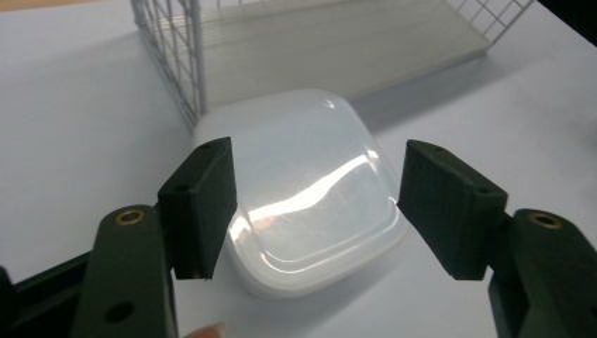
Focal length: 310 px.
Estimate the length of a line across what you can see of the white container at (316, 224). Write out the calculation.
Actual size ≈ 12.4 cm
Opposite edges: (276, 95), (333, 282)
Size in pixels = √((333 − 276)² + (282 − 95)²) = 195 px
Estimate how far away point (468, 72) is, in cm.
38.0
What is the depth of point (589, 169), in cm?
34.2
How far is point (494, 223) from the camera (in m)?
0.08
